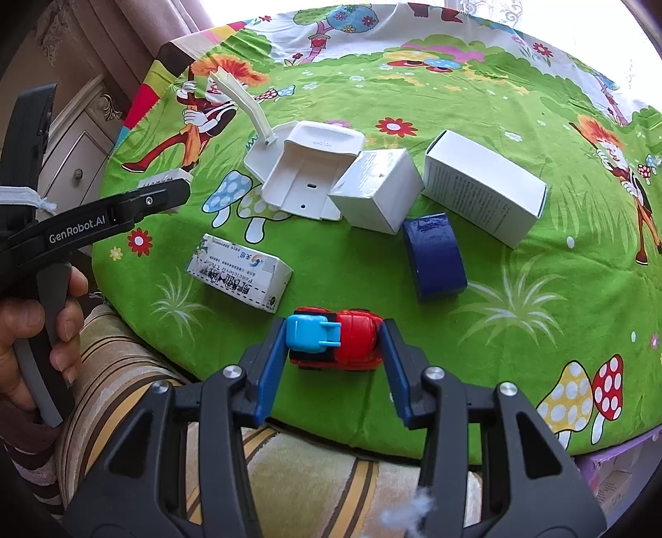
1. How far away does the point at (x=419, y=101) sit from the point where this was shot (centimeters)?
23.4
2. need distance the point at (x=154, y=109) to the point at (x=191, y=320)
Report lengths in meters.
0.297
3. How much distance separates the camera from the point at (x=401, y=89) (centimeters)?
25.0
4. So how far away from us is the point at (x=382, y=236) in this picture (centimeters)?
17.3
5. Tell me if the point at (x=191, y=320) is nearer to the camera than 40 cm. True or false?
true
